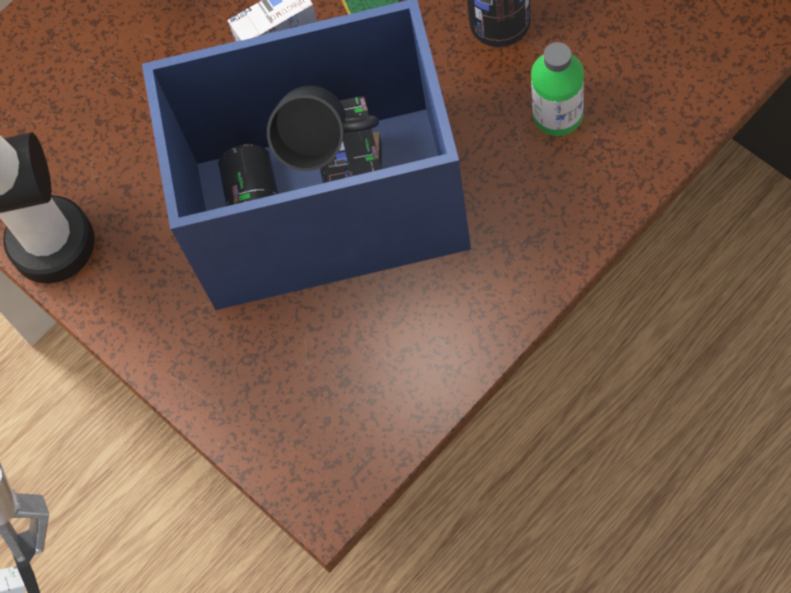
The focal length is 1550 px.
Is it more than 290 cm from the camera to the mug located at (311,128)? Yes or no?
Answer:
No
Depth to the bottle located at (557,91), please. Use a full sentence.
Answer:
The bottle located at (557,91) has a depth from the camera of 172 cm.
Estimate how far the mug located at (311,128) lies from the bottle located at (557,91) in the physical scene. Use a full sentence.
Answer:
The Euclidean distance from the bottle located at (557,91) to the mug located at (311,128) measures 28 cm.
